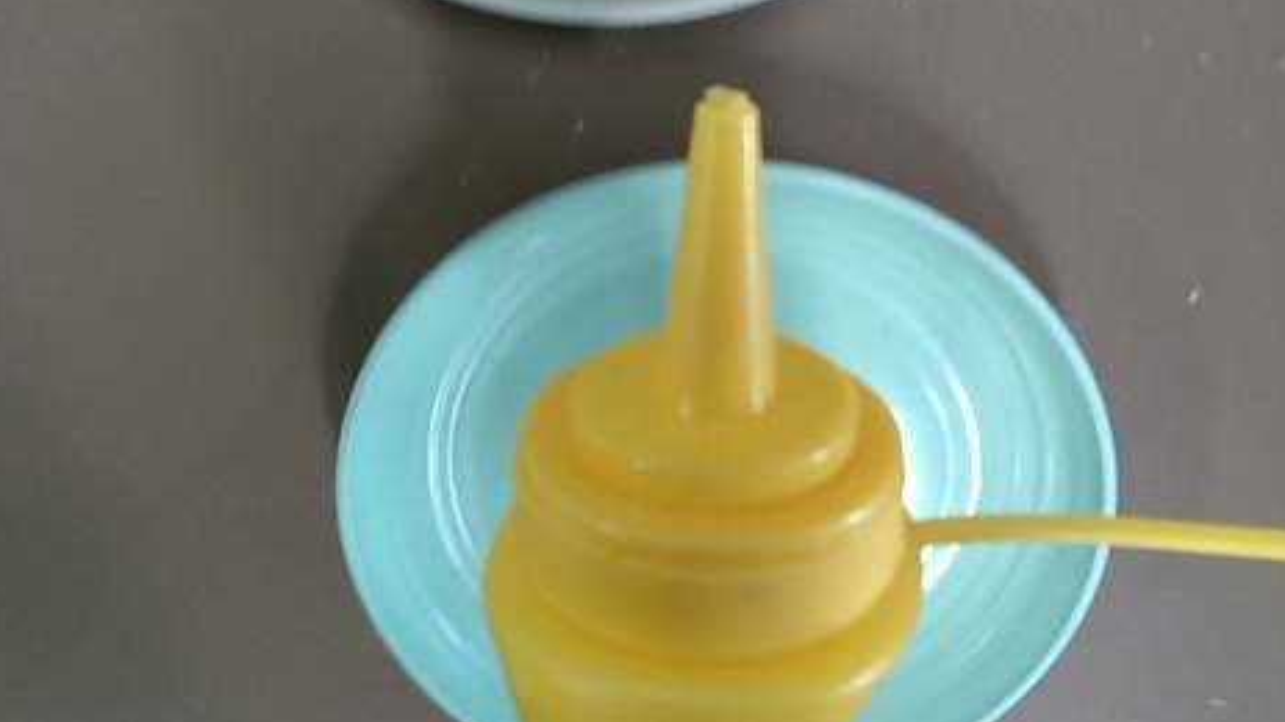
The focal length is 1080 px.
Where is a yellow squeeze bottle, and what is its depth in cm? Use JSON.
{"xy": [706, 556], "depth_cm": 9.2}
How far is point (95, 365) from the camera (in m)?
0.280
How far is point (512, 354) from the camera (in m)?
0.273
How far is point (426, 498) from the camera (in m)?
0.286
